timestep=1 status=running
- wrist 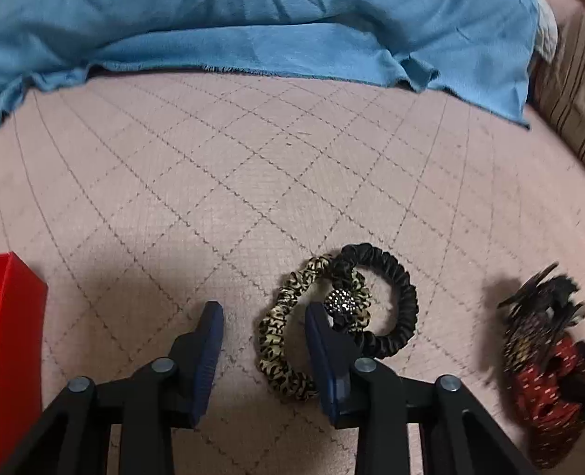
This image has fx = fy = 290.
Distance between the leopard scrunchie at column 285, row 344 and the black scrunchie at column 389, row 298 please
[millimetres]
Going straight from the leopard scrunchie at column 285, row 344 to the black scrunchie at column 389, row 298 covers 58 mm.
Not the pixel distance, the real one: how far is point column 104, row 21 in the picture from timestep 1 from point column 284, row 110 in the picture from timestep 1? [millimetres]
Measured in 3D, the distance from point column 104, row 21 in the picture from timestep 1 to point column 284, row 110 in the picture from timestep 1 is 249 mm.
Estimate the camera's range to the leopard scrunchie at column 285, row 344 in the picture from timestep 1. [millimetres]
Seen from the camera, the leopard scrunchie at column 285, row 344 in the picture from timestep 1 lies at a depth of 117 mm.
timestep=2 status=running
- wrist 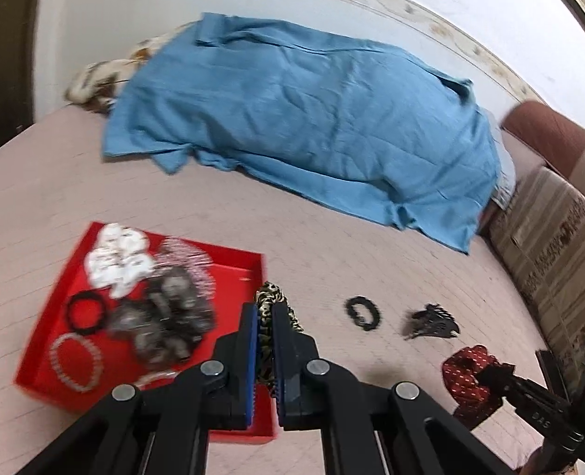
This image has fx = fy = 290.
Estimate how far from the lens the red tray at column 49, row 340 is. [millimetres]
Seen from the camera, the red tray at column 49, row 340 lies at a depth of 195 mm.
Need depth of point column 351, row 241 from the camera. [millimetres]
The depth of point column 351, row 241 is 524 mm.
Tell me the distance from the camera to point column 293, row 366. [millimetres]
The camera is separated from point column 293, row 366 by 78 mm.
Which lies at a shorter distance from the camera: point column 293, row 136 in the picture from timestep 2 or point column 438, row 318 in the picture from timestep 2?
Point column 293, row 136 in the picture from timestep 2 and point column 438, row 318 in the picture from timestep 2 differ in depth, and the closer of them is point column 438, row 318 in the picture from timestep 2.
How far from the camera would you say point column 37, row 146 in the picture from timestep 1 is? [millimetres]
The scene depth at point column 37, row 146 in the picture from timestep 1 is 167 mm.
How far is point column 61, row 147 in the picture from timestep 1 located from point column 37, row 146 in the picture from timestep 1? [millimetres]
The direct distance between point column 61, row 147 in the picture from timestep 1 and point column 37, row 146 in the picture from timestep 1 works out to 38 mm.
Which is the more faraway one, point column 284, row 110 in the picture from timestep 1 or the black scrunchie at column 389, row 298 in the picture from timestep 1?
Comparing how far point column 284, row 110 in the picture from timestep 1 and the black scrunchie at column 389, row 298 in the picture from timestep 1 are from the camera, the farther is point column 284, row 110 in the picture from timestep 1.
